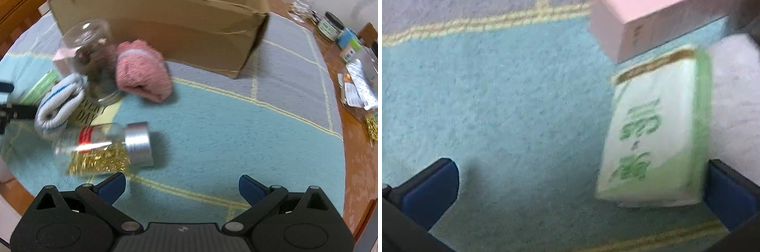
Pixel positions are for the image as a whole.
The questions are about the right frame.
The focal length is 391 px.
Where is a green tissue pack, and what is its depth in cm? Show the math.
Location: (653, 133)
Edges: (647, 205), (673, 50)
Size in pixels = sqrt((673 - 647)^2 + (205 - 50)^2) = 157 px
Real size ≈ 6.2 cm
Depth = focal length * real size / size in pixels = 391 * 6.2 / 157 = 15.4 cm
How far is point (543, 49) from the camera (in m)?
0.202
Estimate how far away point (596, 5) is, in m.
0.184
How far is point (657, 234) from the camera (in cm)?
16.0
